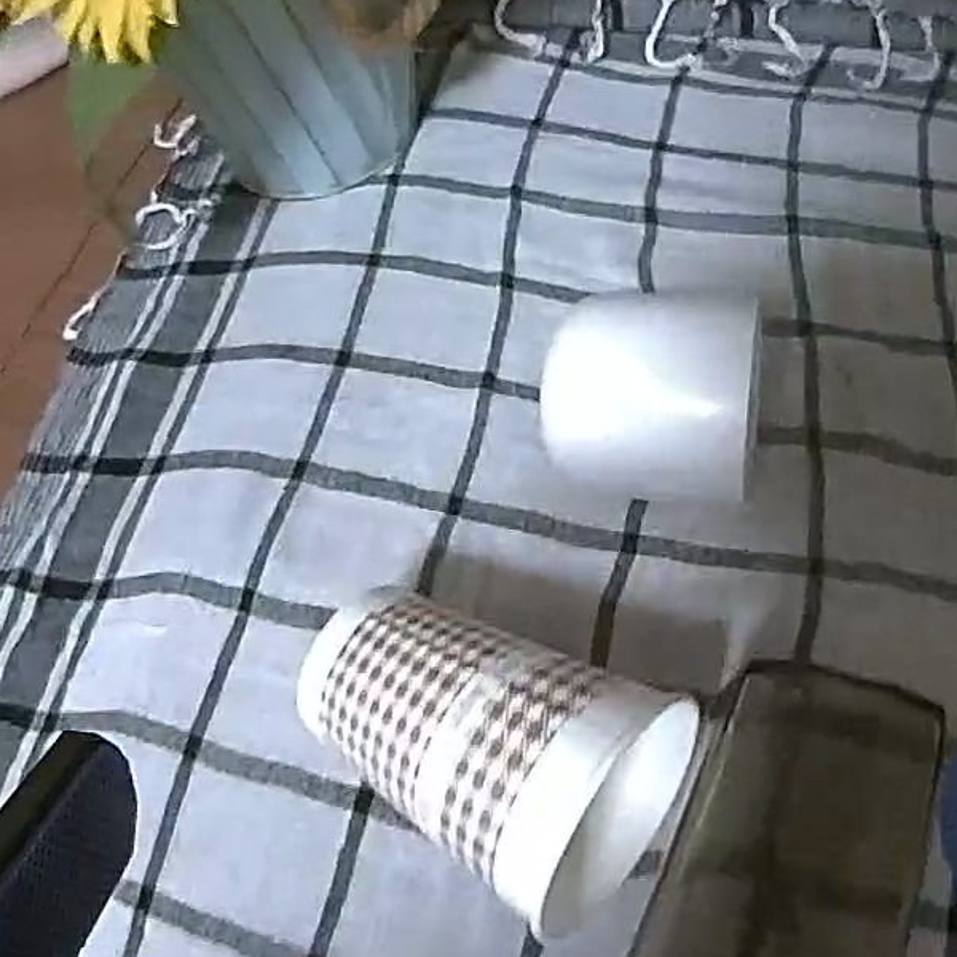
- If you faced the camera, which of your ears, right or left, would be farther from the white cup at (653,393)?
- Right.
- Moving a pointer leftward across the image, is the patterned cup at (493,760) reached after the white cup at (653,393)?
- Yes.
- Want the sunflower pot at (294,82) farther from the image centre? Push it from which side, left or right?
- Right.
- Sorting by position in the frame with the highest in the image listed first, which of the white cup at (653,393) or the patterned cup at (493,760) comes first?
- The white cup.
